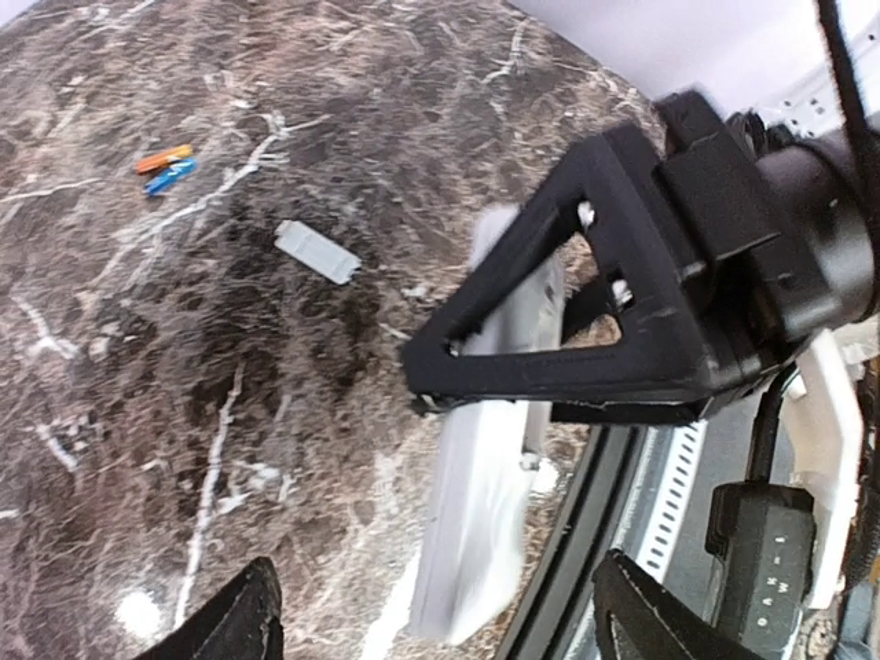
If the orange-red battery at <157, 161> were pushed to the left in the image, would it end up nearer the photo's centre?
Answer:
No
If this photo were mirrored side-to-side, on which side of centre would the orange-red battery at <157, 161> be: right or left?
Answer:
Right
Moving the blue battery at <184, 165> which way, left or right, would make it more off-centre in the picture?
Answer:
Left
